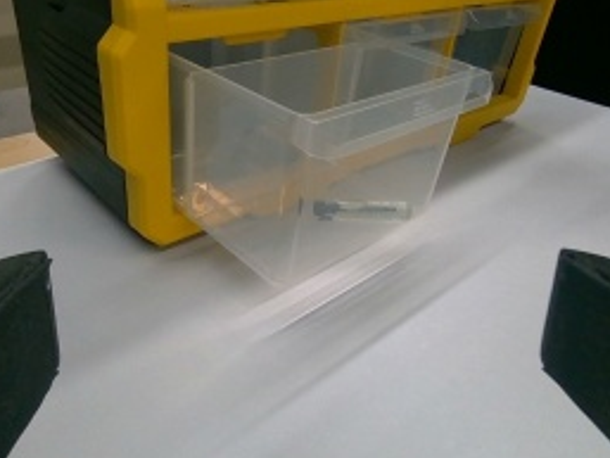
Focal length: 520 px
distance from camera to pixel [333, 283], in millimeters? I'd say 271 millimeters.
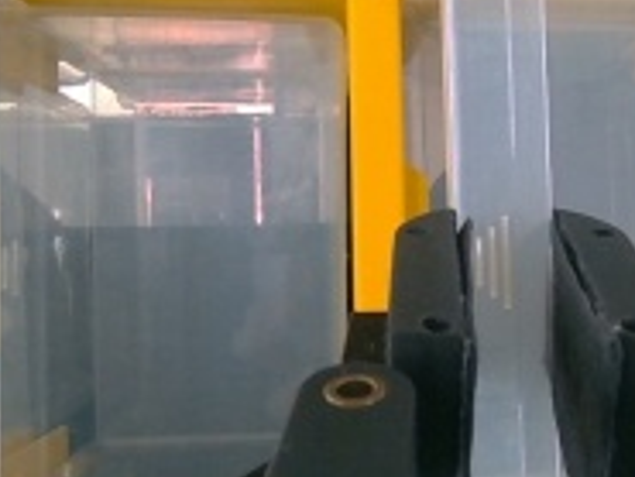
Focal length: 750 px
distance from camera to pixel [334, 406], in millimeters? I'd say 69 millimeters.
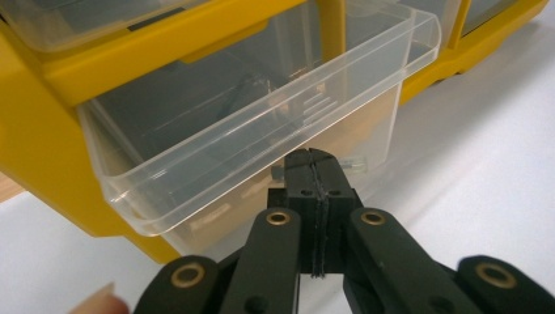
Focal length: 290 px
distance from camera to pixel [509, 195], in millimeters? I'd say 162 millimeters.
